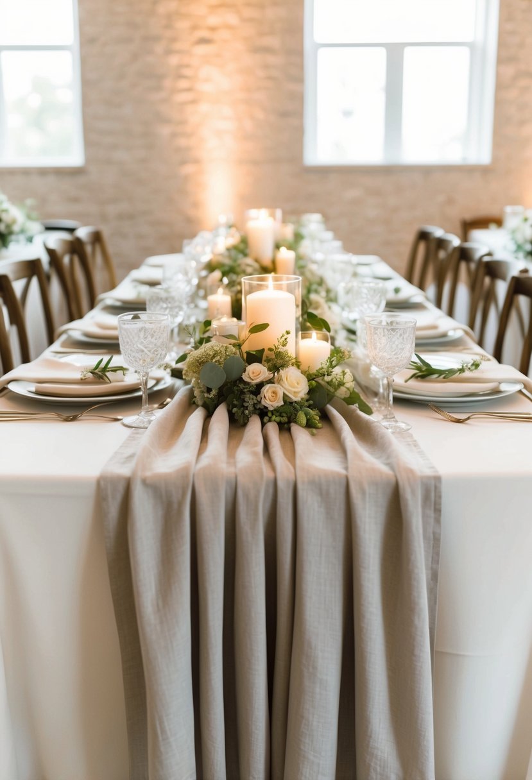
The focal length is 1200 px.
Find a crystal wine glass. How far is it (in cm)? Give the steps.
Location: (143, 352)
Edges: (140, 426), (144, 311)
Apparent span = √((144 - 140)² + (426 - 311)²) = 115 px
True span ≈ 17.8 cm
Distance from the camera = focal length × true span / apparent span = 1200 × 17.8 / 115 = 185.7 cm
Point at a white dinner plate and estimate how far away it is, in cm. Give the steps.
Location: (83, 399)
Edges: (9, 389), (169, 383)
Apparent span = √((169 - 9)² + (389 - 383)²) = 160 px
True span ≈ 26.9 cm
Distance from the camera = focal length × true span / apparent span = 1200 × 26.9 / 160 = 201.8 cm
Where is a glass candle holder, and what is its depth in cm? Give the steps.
Location: (271, 309)
Edges: (270, 274), (273, 345)
Apparent span = √((273 - 270)² + (345 - 274)²) = 71 px
True span ≈ 11.1 cm
Distance from the camera = focal length × true span / apparent span = 1200 × 11.1 / 71 = 187.6 cm
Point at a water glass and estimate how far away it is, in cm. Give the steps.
Location: (390, 354)
Edges: (390, 313), (393, 432)
Apparent span = √((393 - 390)² + (432 - 313)²) = 119 px
True span ≈ 18.0 cm
Distance from the camera = focal length × true span / apparent span = 1200 × 18.0 / 119 = 181.5 cm
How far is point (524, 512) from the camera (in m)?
1.669
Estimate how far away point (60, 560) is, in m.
1.673
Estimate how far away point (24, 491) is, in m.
1.661
